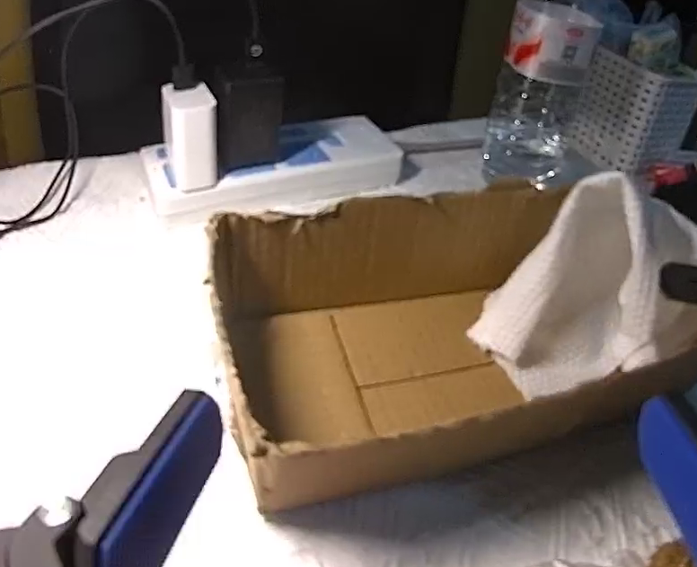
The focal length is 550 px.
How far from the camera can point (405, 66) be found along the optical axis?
98.8cm

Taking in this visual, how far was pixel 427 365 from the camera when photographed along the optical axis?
0.284 meters

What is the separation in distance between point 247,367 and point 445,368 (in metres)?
0.102

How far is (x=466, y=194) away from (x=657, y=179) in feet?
0.914

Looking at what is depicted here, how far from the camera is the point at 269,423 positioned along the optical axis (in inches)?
9.59

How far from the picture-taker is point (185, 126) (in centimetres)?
31.5

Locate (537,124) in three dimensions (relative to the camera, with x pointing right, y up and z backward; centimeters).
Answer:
(14.1, 12.0, -38.6)

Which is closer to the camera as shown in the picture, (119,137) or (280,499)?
(280,499)

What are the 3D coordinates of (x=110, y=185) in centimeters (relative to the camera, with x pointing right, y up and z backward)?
(-17.5, 6.8, -37.1)

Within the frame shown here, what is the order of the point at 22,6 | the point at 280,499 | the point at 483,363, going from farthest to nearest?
the point at 22,6 → the point at 483,363 → the point at 280,499

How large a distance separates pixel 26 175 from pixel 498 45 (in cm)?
88.3

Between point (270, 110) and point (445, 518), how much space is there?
262mm

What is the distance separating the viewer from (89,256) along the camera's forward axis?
1.041 feet

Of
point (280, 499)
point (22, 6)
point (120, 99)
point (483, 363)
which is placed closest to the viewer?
point (280, 499)

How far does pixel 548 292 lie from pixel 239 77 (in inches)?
8.83

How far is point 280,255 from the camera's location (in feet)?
0.897

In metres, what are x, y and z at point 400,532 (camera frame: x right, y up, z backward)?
(0.019, -0.105, -0.216)

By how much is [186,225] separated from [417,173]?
0.193 metres

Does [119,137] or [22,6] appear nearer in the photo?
[22,6]

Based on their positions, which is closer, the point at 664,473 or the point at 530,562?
the point at 664,473

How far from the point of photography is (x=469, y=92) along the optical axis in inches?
39.91

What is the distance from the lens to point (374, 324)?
0.301m

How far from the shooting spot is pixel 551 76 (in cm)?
35.6
